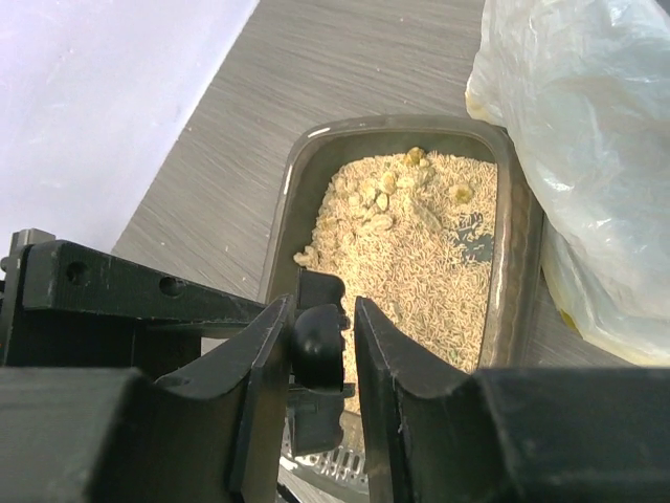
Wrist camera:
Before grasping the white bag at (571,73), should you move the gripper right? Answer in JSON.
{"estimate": true}

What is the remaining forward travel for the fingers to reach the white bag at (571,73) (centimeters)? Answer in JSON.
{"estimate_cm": 8.7}

